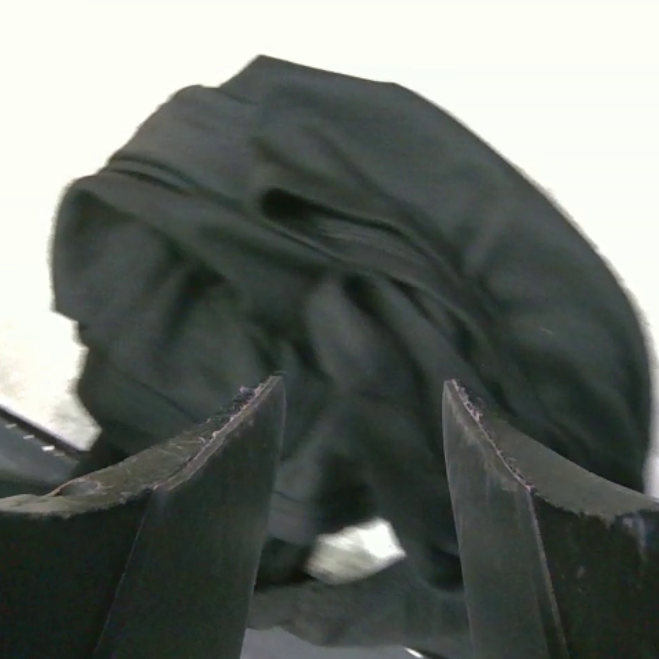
> What's the remaining forward stroke to the fabric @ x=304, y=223 (meters)? A rough figure will do. Tell me briefly.
Estimated 0.08 metres.
> Side of the fabric with respect to the end effector: left or right? Tell me briefly.
I'm going with left.
